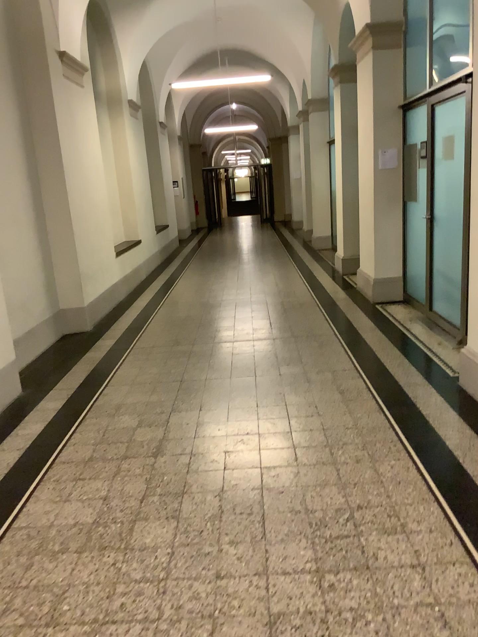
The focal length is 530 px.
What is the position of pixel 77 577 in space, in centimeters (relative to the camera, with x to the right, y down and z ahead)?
(-65, 108, 216)

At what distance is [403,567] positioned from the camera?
208 centimetres

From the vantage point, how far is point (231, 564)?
216 centimetres

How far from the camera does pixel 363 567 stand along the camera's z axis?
2094 millimetres

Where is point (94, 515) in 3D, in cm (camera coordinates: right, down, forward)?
(-69, 99, 257)

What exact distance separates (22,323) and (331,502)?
3.46 meters

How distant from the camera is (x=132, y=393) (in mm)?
4078

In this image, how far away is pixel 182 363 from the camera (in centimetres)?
468

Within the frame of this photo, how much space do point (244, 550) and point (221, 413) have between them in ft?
4.67

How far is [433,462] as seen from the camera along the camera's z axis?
2.78 metres

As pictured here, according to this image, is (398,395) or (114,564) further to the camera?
(398,395)

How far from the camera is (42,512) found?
8.60ft

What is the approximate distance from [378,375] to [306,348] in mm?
897

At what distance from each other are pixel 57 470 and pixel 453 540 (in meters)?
2.08

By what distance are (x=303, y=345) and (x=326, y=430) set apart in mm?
1678

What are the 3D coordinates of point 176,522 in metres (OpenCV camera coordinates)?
(-0.28, 0.98, 2.46)

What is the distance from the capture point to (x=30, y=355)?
15.2 feet

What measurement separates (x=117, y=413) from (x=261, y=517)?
5.31ft

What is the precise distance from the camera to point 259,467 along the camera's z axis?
9.47ft
